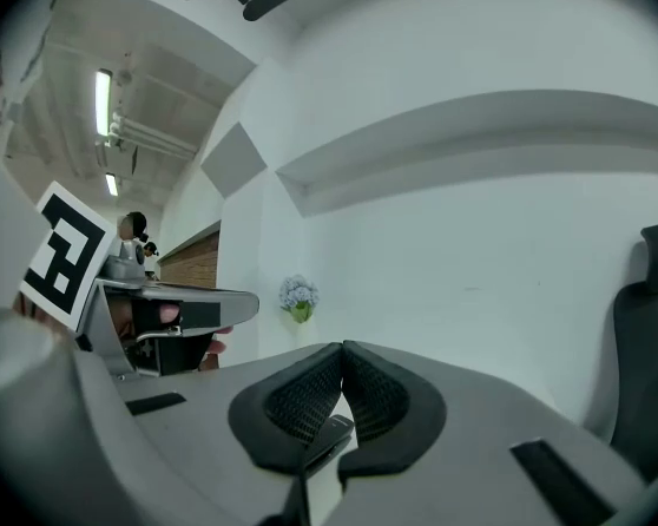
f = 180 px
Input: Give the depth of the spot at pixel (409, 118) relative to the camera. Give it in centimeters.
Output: 34.7
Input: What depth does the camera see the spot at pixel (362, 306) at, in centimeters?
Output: 54.0
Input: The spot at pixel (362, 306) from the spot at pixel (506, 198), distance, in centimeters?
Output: 51.4
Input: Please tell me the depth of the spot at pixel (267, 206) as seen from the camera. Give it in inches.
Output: 23.2
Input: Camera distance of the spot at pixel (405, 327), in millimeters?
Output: 458
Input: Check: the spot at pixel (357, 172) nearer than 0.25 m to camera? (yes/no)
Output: No.
